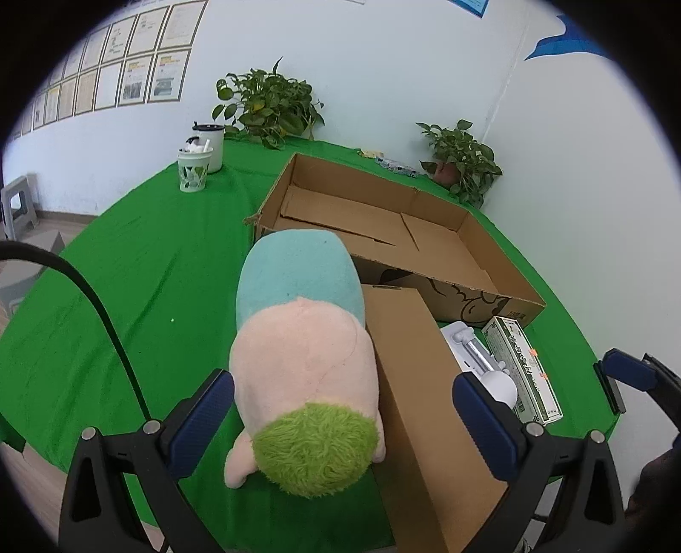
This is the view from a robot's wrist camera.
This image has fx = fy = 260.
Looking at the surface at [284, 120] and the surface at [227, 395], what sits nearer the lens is the surface at [227, 395].
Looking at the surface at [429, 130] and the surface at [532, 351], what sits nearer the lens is the surface at [532, 351].
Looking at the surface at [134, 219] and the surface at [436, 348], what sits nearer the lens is the surface at [436, 348].
